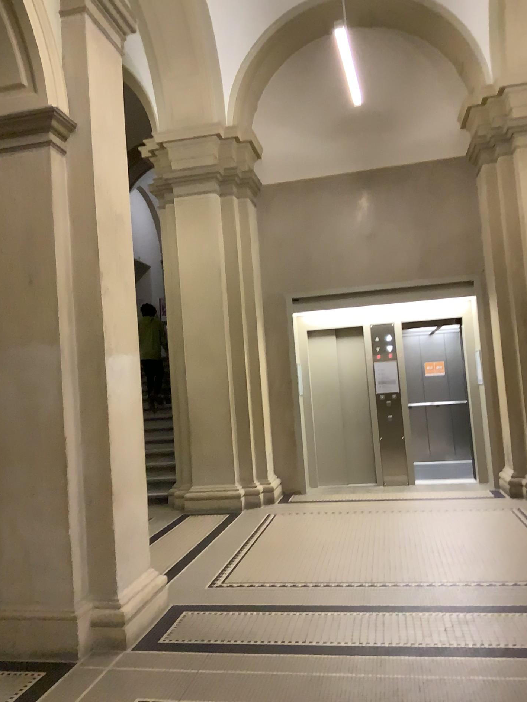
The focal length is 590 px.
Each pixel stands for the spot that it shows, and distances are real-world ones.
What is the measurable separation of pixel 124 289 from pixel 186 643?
218cm

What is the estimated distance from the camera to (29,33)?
3.51m

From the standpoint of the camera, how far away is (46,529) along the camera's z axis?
11.5ft

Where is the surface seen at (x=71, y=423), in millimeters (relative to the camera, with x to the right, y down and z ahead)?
(-1133, 428, 3503)

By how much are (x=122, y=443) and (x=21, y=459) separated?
0.60 m

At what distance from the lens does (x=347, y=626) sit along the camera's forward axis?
3524 millimetres

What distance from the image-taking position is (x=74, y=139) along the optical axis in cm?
370

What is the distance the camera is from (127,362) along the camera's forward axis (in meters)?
3.83

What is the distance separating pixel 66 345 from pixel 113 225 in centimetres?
85

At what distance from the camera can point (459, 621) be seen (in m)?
3.49

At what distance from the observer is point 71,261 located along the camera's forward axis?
364cm

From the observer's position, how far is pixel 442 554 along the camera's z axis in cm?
460

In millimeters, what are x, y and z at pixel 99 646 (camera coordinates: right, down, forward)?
(-951, 1715, 3458)

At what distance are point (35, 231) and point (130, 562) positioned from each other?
2.20 meters

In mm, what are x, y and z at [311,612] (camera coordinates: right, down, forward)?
(305, 1663, 3781)

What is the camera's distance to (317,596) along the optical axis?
4082mm

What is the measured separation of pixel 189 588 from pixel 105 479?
1.32 metres

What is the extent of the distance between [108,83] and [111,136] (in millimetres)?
363
